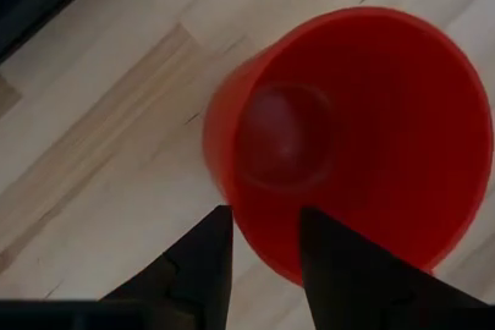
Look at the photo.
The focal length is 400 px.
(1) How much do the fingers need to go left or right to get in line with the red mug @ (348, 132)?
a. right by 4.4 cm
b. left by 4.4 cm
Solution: a
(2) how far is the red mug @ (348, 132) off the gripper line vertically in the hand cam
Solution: up by 0.3 cm
